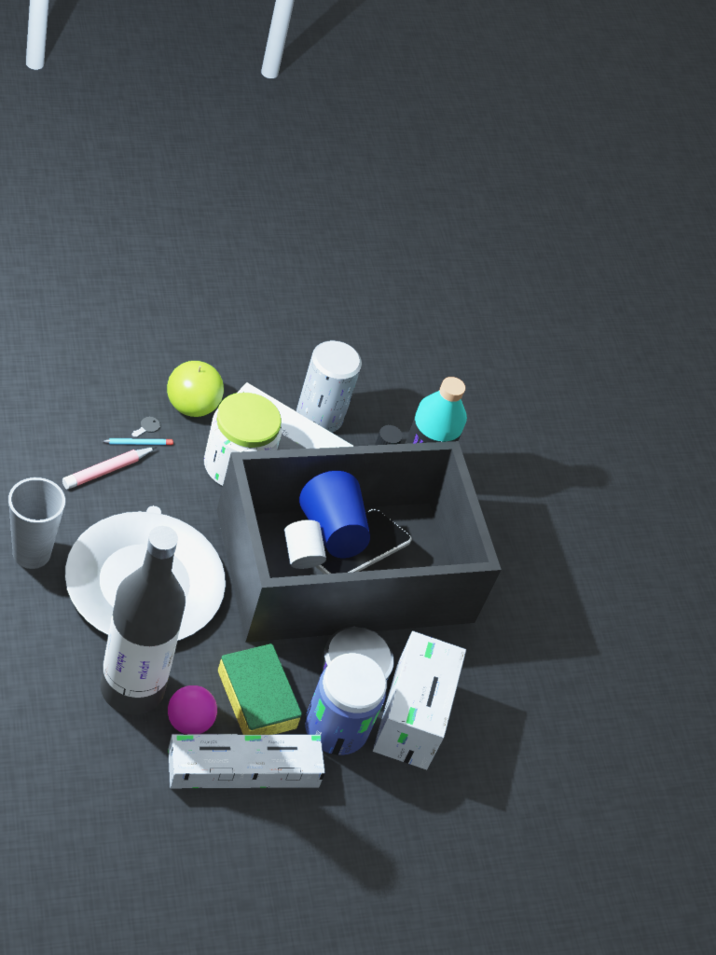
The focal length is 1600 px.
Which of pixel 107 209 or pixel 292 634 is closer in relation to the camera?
pixel 292 634

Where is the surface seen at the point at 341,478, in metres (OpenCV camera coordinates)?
(-0.020, 0.002, 1.997)

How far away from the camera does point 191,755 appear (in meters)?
1.792

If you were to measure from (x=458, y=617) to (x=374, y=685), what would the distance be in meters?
0.237

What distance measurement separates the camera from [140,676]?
70.17 inches

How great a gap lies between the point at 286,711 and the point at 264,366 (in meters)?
0.564

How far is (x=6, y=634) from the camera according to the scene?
187.8cm

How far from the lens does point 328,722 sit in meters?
1.822

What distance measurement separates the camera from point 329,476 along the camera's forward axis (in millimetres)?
1997

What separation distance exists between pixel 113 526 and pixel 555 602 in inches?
22.75

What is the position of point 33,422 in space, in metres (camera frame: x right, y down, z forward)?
(-0.422, -0.071, 2.077)

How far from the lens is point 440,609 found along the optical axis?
1.985 meters

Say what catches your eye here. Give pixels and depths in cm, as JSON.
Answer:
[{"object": "jar", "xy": [240, 430], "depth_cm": 200.9}, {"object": "box", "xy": [245, 761], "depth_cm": 180.3}]

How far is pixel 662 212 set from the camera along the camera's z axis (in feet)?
8.598

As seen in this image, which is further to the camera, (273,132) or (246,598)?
(273,132)

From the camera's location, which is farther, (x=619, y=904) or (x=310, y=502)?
(x=310, y=502)

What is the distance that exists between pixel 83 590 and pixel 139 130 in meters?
0.867

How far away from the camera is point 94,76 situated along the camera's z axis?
2.525 m
